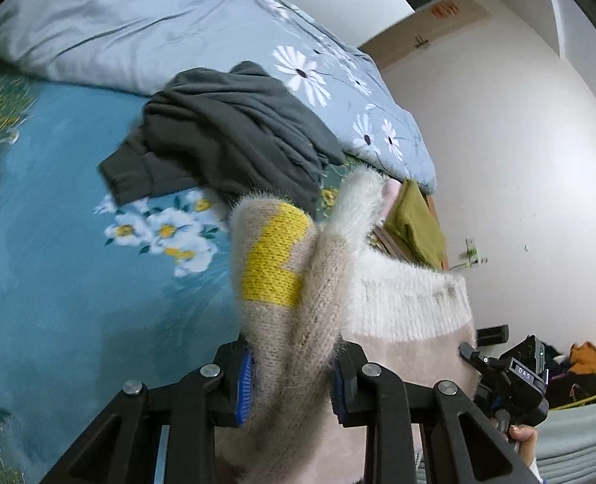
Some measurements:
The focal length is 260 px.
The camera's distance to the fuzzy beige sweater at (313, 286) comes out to 10.2 centimetres.
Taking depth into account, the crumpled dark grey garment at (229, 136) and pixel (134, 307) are 28.7 centimetres apart.
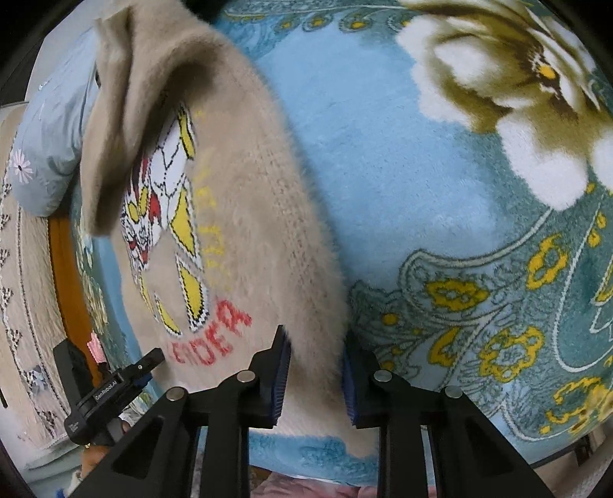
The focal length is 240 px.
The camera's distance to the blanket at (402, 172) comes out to 8.6 centimetres.
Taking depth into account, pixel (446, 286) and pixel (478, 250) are 2.1 centimetres apart.
